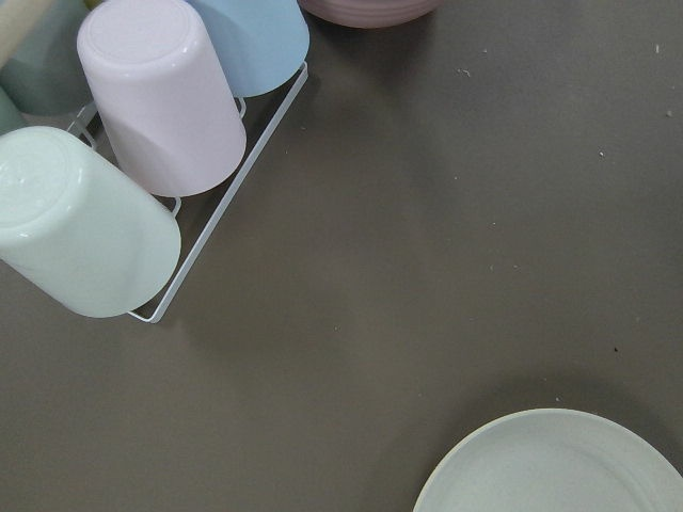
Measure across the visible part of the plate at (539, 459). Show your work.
Physical size ≈ 14.8 cm
Edge pixels: (442, 460), (666, 460)
Apparent size = 666 - 442 = 224 px
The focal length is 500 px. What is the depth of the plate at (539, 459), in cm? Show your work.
Depth = focal length · physical size / apparent size = 500 · 14.8 / 224 = 33.0 cm
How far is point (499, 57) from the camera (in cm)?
40.7
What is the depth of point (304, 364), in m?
0.351
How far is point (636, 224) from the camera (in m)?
0.381
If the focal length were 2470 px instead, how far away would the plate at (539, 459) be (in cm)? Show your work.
Depth = focal length · physical size / apparent size = 2470 · 14.8 / 224 = 163.2 cm
